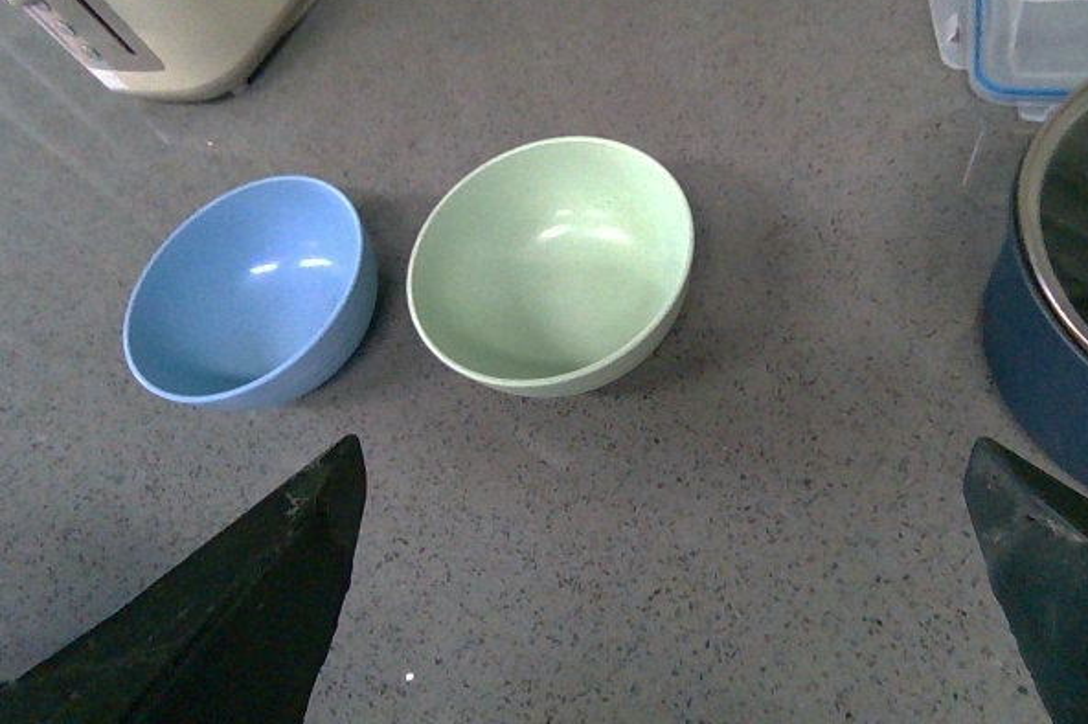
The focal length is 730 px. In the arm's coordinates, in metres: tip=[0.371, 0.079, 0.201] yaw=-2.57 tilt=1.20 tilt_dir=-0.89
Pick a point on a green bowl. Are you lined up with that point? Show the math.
Green bowl: at (548, 265)
Spot straight below the gripper: (763, 707)
Offset right in the picture: about -0.084 m
Offset up in the picture: about 0.206 m
Picture right, in the arm's axes = (cos(yaw), sin(yaw)) = (cos(-2.57), sin(-2.57)) = (-0.841, -0.541)
Picture up, in the arm's axes = (-sin(yaw), cos(yaw)) = (0.541, -0.841)
Move = offset right * picture right + offset up * picture up = -0.084 * (-0.841, -0.541) + 0.206 * (0.541, -0.841) = (0.182, -0.128) m
New position = tip + move = (0.371, 0.079) + (0.182, -0.128) = (0.553, -0.049) m
Distance to move = sqrt(0.182^2 + (-0.128)^2) = 0.223 m
Lined up (within 0.02 m)? 0.223 >= 0.02, so no
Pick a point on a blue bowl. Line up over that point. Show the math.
Blue bowl: at (250, 305)
Spot straight below the gripper: (763, 707)
Offset right in the picture: about -0.258 m
Offset up in the picture: about 0.203 m
Picture right, in the arm's axes = (cos(yaw), sin(yaw)) = (cos(-2.57), sin(-2.57)) = (-0.841, -0.541)
Picture up, in the arm's axes = (-sin(yaw), cos(yaw)) = (0.541, -0.841)
Move = offset right * picture right + offset up * picture up = -0.258 * (-0.841, -0.541) + 0.203 * (0.541, -0.841) = (0.327, -0.031) m
New position = tip + move = (0.371, 0.079) + (0.327, -0.031) = (0.698, 0.048) m
Distance to move = sqrt(0.327^2 + (-0.031)^2) = 0.328 m
Lined up before the move (within 0.02 m)? 0.328 >= 0.02, so no
